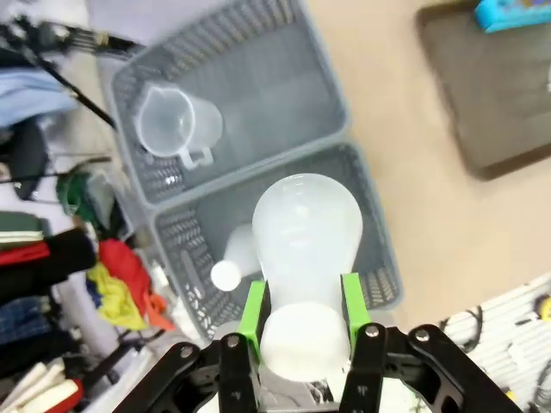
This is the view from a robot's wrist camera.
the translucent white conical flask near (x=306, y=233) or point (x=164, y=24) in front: The translucent white conical flask near (x=306, y=233).
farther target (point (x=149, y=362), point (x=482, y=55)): Point (x=149, y=362).
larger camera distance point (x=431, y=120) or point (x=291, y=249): Point (x=431, y=120).
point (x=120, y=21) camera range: 147.4 cm.
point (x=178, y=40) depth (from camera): 38.9 cm.
